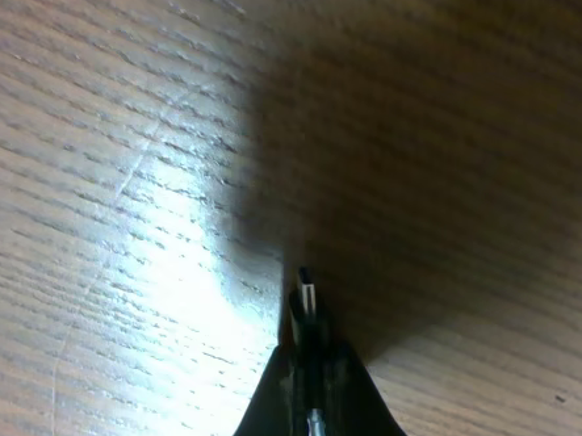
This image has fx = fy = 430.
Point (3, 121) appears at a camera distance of 7.8cm.
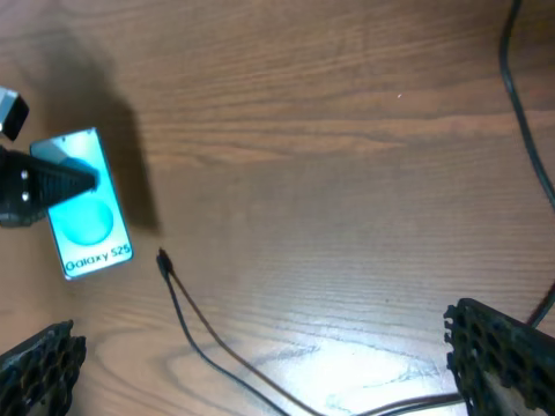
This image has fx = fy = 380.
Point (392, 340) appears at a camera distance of 32.4cm.
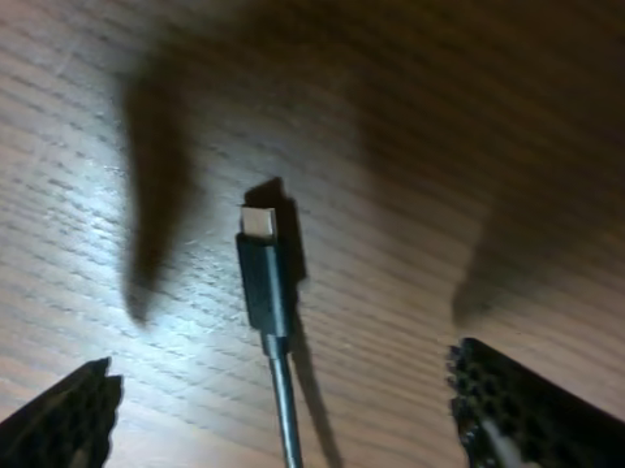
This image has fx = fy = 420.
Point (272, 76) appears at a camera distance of 7.7cm.
